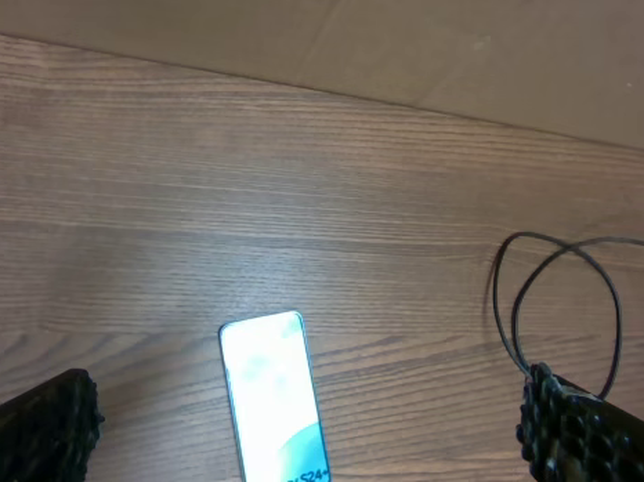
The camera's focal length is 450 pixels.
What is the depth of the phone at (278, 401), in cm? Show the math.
True size ≈ 7.3 cm
Edges: (232, 409), (313, 395)
Apparent size = √((313 - 232)² + (409 - 395)²) = 82 px
Distance = focal length · true size / apparent size = 450 · 7.3 / 82 = 40.1 cm
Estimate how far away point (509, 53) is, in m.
0.422
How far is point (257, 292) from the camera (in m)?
0.417
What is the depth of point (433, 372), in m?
0.459
